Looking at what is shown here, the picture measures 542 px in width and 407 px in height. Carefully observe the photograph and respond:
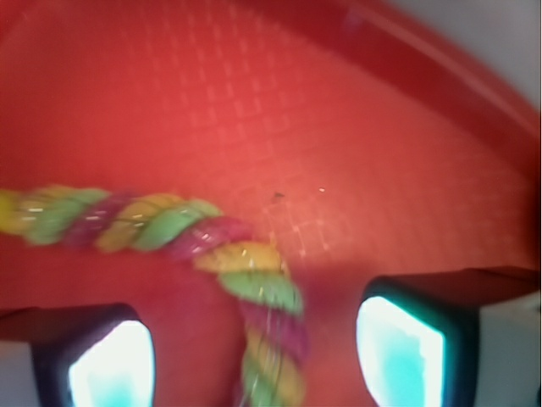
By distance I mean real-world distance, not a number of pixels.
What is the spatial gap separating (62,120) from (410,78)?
5.05 inches

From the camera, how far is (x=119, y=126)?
97mm

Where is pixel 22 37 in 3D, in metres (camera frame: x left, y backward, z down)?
(0.092, -0.097, -0.067)

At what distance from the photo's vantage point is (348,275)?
97mm

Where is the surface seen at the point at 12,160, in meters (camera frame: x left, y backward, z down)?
(0.087, -0.092, -0.017)

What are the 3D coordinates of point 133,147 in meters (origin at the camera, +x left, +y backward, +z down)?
(0.043, -0.097, -0.021)

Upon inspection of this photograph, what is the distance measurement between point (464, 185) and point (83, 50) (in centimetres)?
15.3

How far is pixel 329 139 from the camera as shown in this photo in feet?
0.333

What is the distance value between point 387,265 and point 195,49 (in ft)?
0.347

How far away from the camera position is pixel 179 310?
92 mm

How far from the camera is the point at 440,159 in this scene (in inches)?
4.06

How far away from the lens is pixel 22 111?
0.307 ft

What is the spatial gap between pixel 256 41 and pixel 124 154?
6.4cm

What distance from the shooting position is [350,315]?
95mm

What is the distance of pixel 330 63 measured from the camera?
104 mm

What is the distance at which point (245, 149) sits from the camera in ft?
0.327

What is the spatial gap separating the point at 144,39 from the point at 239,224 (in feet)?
0.256

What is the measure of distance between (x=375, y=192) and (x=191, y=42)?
0.088 m
